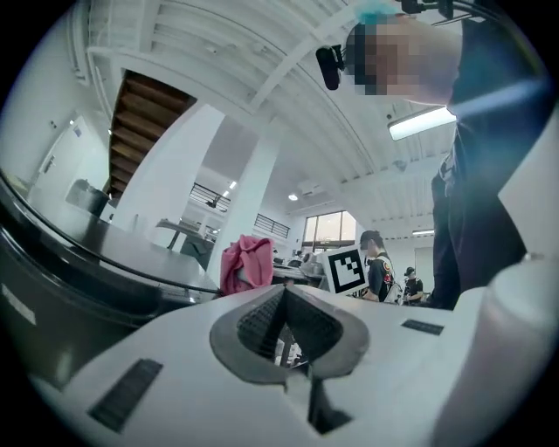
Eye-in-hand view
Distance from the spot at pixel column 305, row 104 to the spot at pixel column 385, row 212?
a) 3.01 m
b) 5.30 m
a) 3.01 m
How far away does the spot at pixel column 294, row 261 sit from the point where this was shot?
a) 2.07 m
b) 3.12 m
a) 2.07 m
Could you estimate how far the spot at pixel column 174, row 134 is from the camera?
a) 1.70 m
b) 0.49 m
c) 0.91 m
c) 0.91 m
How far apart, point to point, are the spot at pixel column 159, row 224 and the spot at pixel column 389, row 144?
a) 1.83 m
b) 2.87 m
b) 2.87 m
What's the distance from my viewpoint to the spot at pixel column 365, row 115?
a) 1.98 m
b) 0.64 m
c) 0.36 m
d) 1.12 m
d) 1.12 m
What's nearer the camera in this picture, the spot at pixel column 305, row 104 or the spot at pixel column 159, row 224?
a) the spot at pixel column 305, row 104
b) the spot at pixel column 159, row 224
b) the spot at pixel column 159, row 224
